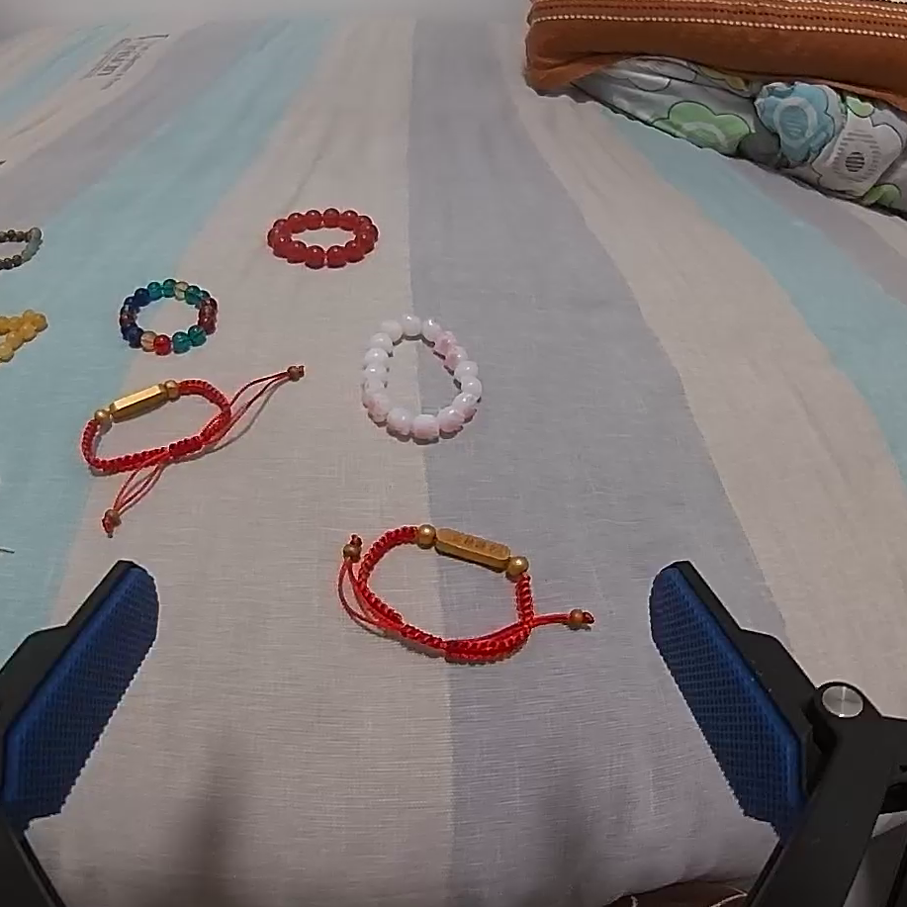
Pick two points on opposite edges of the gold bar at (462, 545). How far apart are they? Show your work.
True size ~ 2.9 cm
Edge pixels: (435, 537), (508, 560)
Size in pixels = sqrt((508 - 435)**2 + (560 - 537)**2) = 77 px
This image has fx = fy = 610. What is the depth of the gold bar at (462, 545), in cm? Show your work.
Distance = focal length * true size / size in pixels = 610 * 2.9 / 77 = 23.0 cm
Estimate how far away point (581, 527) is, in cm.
24.7
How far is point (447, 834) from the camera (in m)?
0.15
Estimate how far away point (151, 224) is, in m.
0.43
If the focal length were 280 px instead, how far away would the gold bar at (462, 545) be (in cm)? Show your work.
Distance = focal length * true size / size in pixels = 280 * 2.9 / 77 = 10.5 cm
